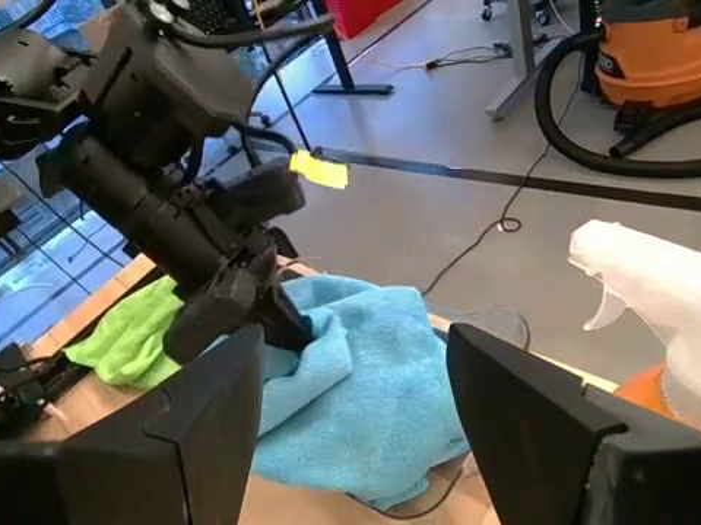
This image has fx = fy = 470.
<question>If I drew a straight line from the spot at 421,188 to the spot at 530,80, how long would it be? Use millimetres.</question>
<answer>around 969 millimetres</answer>
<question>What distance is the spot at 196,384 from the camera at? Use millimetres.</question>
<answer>around 73 millimetres</answer>
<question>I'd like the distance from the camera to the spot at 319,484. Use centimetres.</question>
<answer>around 31.3 centimetres</answer>
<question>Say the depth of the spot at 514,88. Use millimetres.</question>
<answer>around 2527 millimetres</answer>
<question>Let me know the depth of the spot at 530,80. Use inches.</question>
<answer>around 102.8 inches</answer>
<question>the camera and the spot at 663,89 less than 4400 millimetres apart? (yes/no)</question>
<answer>yes</answer>
